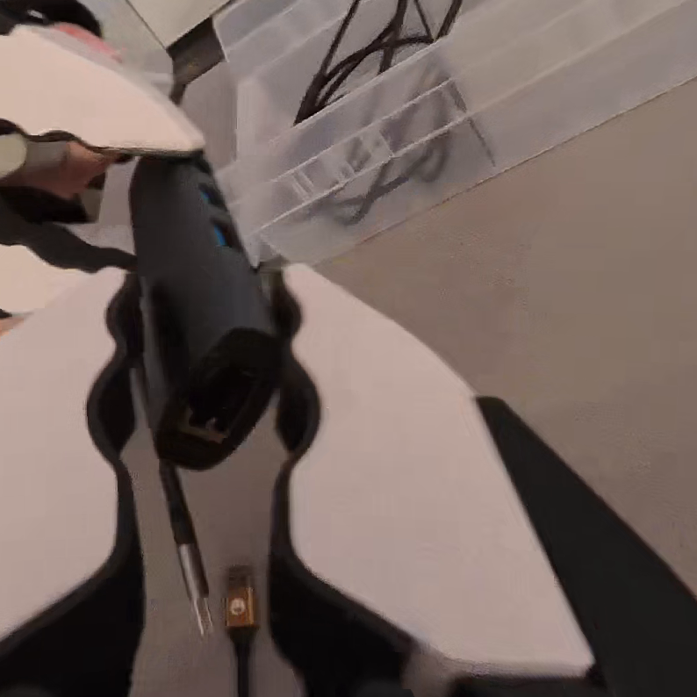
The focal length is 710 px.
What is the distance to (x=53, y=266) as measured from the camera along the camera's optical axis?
0.566 feet

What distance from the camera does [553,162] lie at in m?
0.410

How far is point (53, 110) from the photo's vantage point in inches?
6.36

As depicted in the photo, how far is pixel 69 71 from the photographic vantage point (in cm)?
15.9

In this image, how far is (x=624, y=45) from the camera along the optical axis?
1.207 ft

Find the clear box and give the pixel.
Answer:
(556, 22)

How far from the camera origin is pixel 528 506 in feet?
0.281

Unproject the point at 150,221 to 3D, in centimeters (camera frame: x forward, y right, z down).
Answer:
(15.1, -4.6, -2.9)

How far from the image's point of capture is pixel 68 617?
65 mm

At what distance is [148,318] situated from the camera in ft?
0.427
